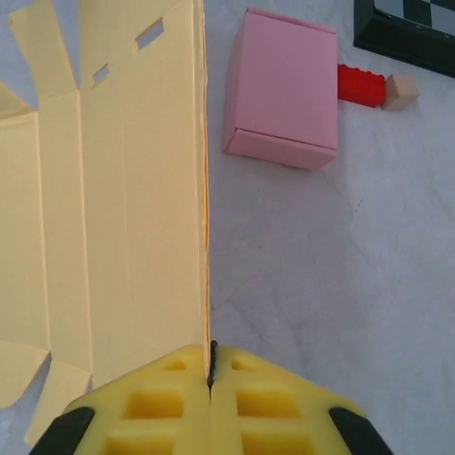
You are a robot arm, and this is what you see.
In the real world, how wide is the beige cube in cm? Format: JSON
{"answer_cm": 3.6}
